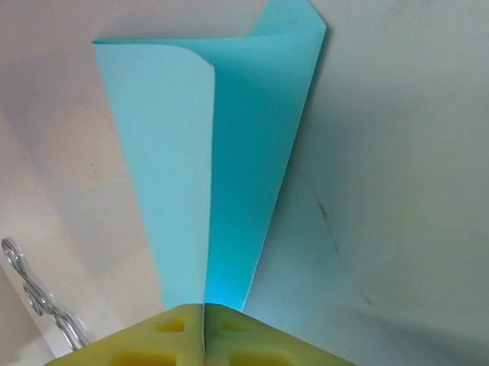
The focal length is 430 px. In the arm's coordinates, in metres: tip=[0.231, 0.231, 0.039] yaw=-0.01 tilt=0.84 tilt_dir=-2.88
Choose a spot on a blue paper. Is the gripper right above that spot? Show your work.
Blue paper: at (237, 137)
Where the gripper would land: (289, 254)
Offset right in the picture: about -0.013 m
Offset up in the picture: about 0.032 m
Picture right, in the arm's axes = (cos(yaw), sin(yaw)) = (cos(-0.01), sin(-0.01)) = (1.000, -0.010)
Picture up, in the arm's axes = (-sin(yaw), cos(yaw)) = (0.010, 1.000)
Move = offset right * picture right + offset up * picture up = -0.013 * (1.000, -0.010) + 0.032 * (0.010, 1.000) = (-0.013, 0.032) m
Goal = tip + move = (0.231, 0.231) + (-0.013, 0.032) = (0.218, 0.263) m
Length of the move = sqrt((-0.013)^2 + 0.032^2) = 0.035 m
Lined up (within 0.02 m)? 0.035 >= 0.02, so no
